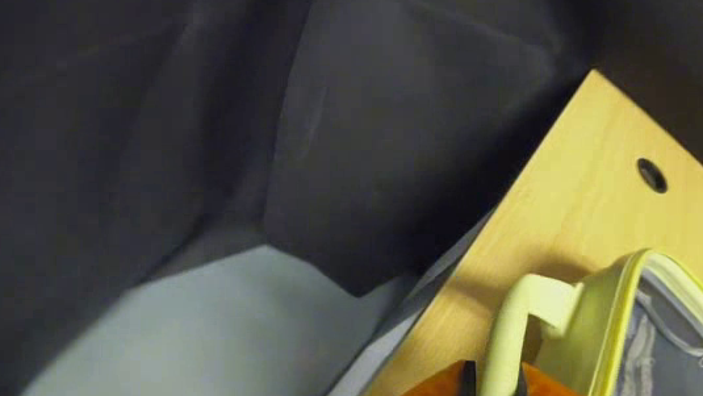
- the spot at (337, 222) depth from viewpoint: 0.883 m
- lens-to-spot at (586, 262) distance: 0.326 m
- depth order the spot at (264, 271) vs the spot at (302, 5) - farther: the spot at (264, 271)
